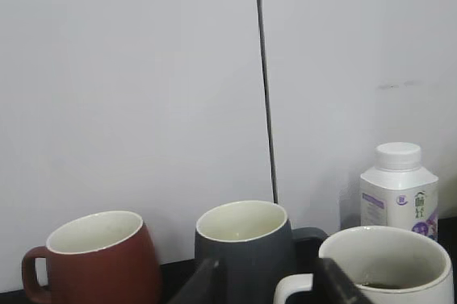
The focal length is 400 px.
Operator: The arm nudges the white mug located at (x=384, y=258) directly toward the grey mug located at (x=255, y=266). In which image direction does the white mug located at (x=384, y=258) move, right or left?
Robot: left
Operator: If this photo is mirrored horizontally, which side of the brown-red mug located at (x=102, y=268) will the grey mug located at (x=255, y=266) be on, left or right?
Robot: left
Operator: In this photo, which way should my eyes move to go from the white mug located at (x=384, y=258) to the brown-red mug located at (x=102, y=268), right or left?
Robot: left
